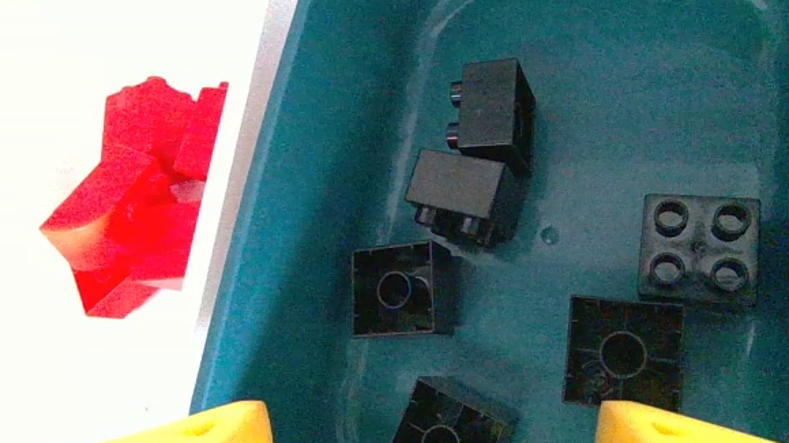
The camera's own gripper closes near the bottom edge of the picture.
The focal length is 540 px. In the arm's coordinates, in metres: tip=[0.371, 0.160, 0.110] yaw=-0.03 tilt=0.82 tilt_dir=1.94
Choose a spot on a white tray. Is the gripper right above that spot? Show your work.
White tray: pixel (158, 2)
Going straight down, the gripper lands at: (541, 409)
Error right in the picture ≈ -0.189 m
Error up in the picture ≈ 0.206 m
Picture right, in the arm's axes = (cos(yaw), sin(yaw)) = (cos(-0.03), sin(-0.03)) = (1.000, -0.030)
Picture up, in the arm's axes = (-sin(yaw), cos(yaw)) = (0.030, 1.000)
Move = error right × picture right + error up × picture up = -0.189 × (1.000, -0.030) + 0.206 × (0.030, 1.000) = (-0.183, 0.212) m
Goal = tip + move = (0.371, 0.160) + (-0.183, 0.212) = (0.188, 0.372) m
Distance to move = √((-0.183)² + 0.212²) = 0.280 m
Lined up (within 0.02 m)? 0.280 ≥ 0.02, so no
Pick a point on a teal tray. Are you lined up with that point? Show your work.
Teal tray: pixel (282, 233)
Going straight down, the gripper lands at: (541, 409)
Error right in the picture ≈ -0.070 m
Error up in the picture ≈ 0.055 m
Picture right, in the arm's axes = (cos(yaw), sin(yaw)) = (cos(-0.03), sin(-0.03)) = (1.000, -0.030)
Picture up, in the arm's axes = (-sin(yaw), cos(yaw)) = (0.030, 1.000)
Move = error right × picture right + error up × picture up = -0.070 × (1.000, -0.030) + 0.055 × (0.030, 1.000) = (-0.068, 0.057) m
Goal = tip + move = (0.371, 0.160) + (-0.068, 0.057) = (0.303, 0.217) m
Distance to move = √((-0.068)² + 0.057²) = 0.089 m
Lined up (within 0.02 m)? 0.089 ≥ 0.02, so no
